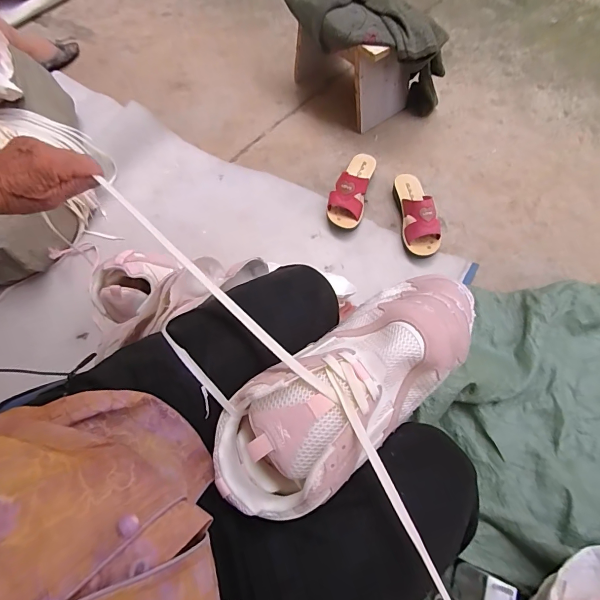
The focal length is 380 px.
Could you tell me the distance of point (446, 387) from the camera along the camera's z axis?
646 mm

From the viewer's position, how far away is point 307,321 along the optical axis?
387 mm

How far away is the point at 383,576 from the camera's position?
313mm

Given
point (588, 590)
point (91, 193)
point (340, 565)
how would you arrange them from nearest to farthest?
point (340, 565)
point (588, 590)
point (91, 193)

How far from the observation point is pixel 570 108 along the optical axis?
1.055 m

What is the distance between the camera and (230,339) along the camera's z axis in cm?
36.2

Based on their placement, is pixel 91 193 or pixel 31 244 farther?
pixel 91 193

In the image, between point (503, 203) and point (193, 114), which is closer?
point (503, 203)

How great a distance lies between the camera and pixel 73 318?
35.79 inches

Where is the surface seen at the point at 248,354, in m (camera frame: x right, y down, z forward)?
(-0.049, 0.052, 0.364)

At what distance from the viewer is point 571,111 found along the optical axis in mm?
1052

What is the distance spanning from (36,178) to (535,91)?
127.0cm

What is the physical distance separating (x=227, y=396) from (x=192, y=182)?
78.9cm

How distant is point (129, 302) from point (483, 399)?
25.40 inches

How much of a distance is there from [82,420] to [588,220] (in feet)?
3.452

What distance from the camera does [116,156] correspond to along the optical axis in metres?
1.019

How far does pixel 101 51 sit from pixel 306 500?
154.3cm

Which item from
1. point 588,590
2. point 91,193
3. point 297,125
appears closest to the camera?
point 588,590

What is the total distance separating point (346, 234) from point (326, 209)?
0.078m

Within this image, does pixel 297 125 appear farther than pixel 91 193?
Yes

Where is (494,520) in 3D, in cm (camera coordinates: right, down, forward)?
(31.7, 36.0, 62.1)

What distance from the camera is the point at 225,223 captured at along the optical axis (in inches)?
37.46

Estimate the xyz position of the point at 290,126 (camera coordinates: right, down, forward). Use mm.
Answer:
(-27, -490, 1070)
